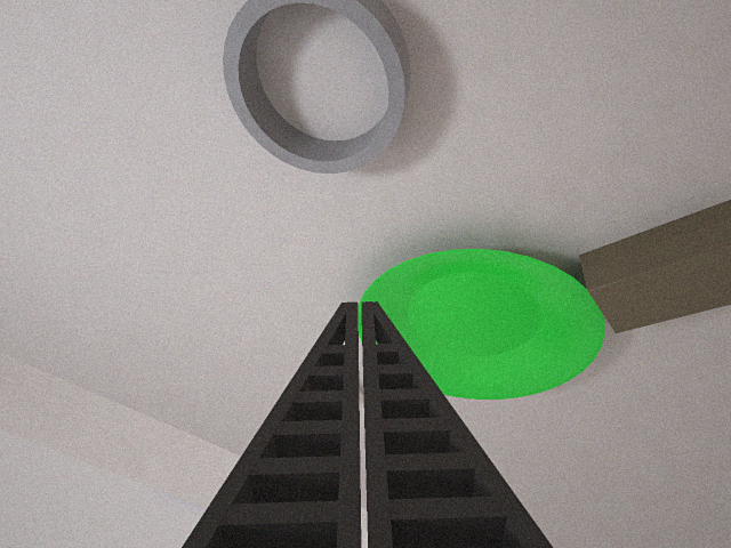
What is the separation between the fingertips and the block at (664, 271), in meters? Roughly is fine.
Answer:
About 0.20 m from the block at (664, 271).
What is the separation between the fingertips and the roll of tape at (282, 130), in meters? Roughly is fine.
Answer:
About 0.16 m from the roll of tape at (282, 130).
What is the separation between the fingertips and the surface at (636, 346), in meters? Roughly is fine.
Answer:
About 0.30 m from the surface at (636, 346).
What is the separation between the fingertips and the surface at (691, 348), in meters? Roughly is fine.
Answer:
About 0.32 m from the surface at (691, 348).
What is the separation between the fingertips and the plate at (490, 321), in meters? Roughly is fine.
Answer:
About 0.24 m from the plate at (490, 321).
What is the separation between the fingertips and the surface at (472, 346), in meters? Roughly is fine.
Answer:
About 0.27 m from the surface at (472, 346).
